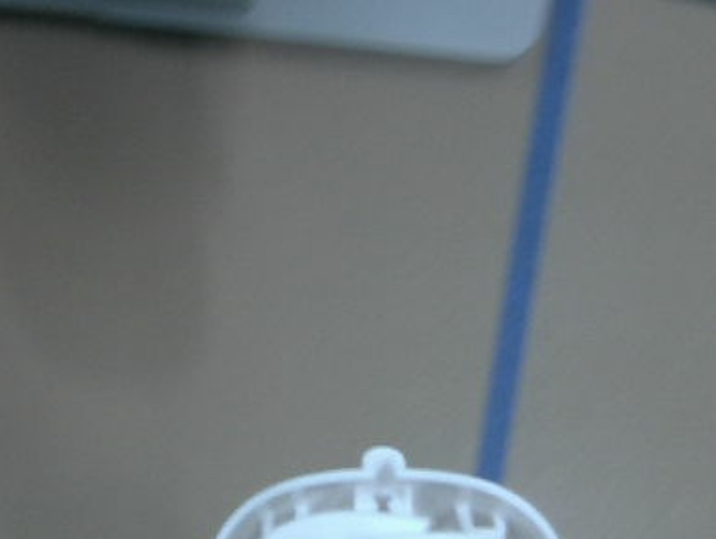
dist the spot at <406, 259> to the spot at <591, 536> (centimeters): 12
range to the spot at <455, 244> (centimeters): 27
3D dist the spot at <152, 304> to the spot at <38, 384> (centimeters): 5
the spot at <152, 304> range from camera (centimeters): 26
